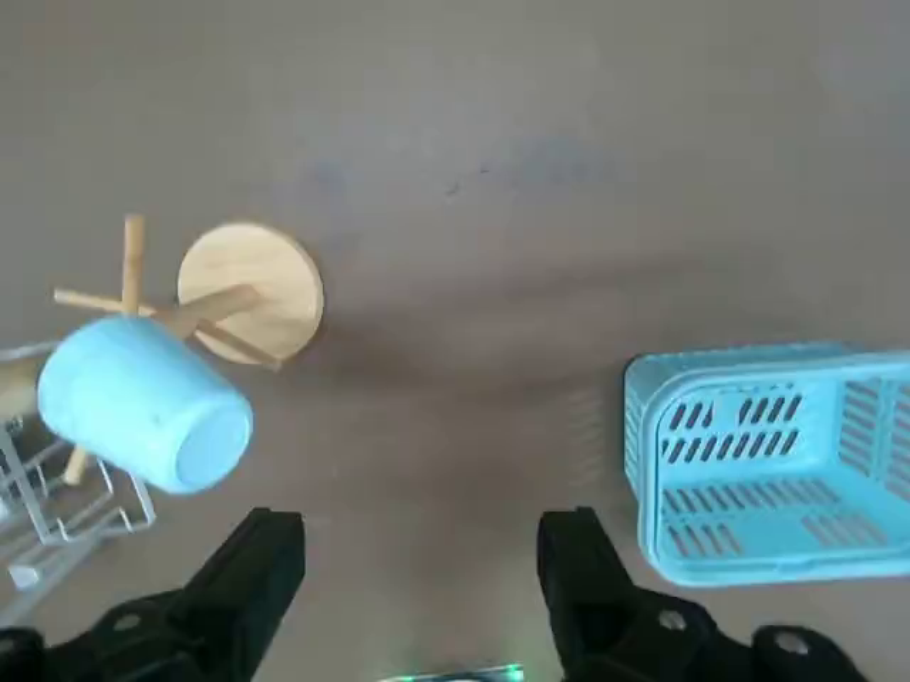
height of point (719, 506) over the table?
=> Approximately 53 mm
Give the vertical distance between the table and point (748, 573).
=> Approximately 154 mm
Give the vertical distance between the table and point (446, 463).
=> Approximately 0 mm
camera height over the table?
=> Approximately 569 mm
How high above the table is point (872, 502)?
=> Approximately 85 mm
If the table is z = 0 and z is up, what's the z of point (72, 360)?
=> Approximately 313 mm
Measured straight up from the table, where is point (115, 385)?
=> Approximately 319 mm
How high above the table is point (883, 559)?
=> Approximately 148 mm
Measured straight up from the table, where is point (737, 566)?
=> Approximately 146 mm
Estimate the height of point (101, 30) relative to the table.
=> Approximately 0 mm
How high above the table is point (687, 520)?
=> Approximately 71 mm
